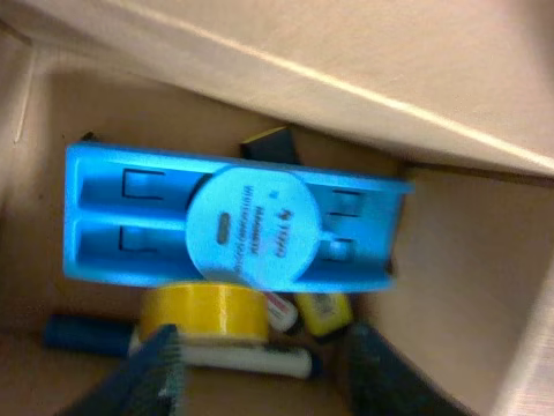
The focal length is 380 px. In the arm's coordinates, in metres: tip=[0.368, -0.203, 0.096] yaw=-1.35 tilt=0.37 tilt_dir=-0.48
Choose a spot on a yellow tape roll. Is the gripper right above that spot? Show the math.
Yellow tape roll: pixel (217, 311)
Spot straight below the gripper: (232, 268)
Error right in the picture: about -0.007 m
Error up in the picture: about -0.013 m
Picture right, in the arm's axes = (cos(yaw), sin(yaw)) = (cos(-1.35), sin(-1.35)) = (0.219, -0.976)
Picture up, in the arm's axes = (-sin(yaw), cos(yaw)) = (0.976, 0.219)
Move = error right * picture right + error up * picture up = -0.007 * (0.219, -0.976) + (-0.013) * (0.976, 0.219) = (-0.014, 0.004) m
New position = tip + move = (0.368, -0.203) + (-0.014, 0.004) = (0.354, -0.199) m
Distance to move = sqrt((-0.014)^2 + 0.004^2) = 0.015 m
Lined up (within 0.02 m)? 0.015 < 0.02, so yes
